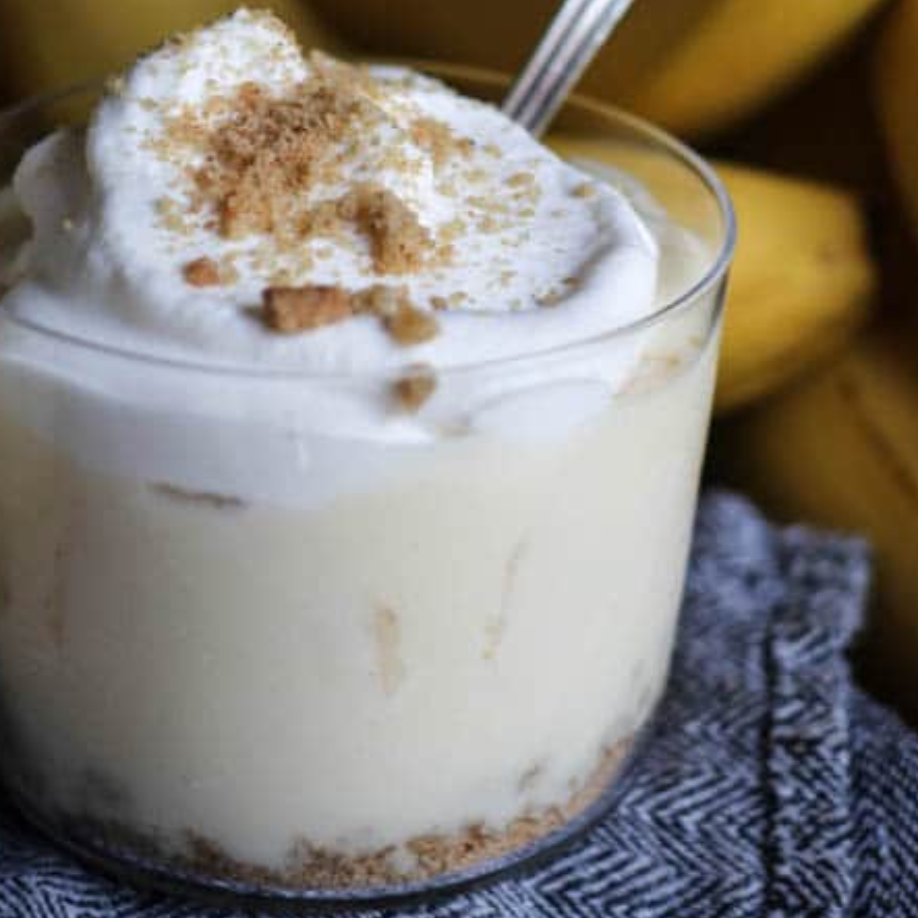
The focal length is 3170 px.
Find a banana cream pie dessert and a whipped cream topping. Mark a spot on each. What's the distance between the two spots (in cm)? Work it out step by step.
Banana cream pie dessert: at (320, 471), depth ≈ 31.3 cm
Whipped cream topping: at (316, 216), depth ≈ 32.6 cm
Difference in the image plane ≈ 2.5 cm
Depth difference = 32.6 - 31.3 = 1.3 cm
Total distance = √(difference in the image plane² + depth difference²) = √(2.5² + 1.3²) = 2.8 cm
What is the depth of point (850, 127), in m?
0.446
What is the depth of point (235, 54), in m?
0.346
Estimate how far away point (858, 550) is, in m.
0.401
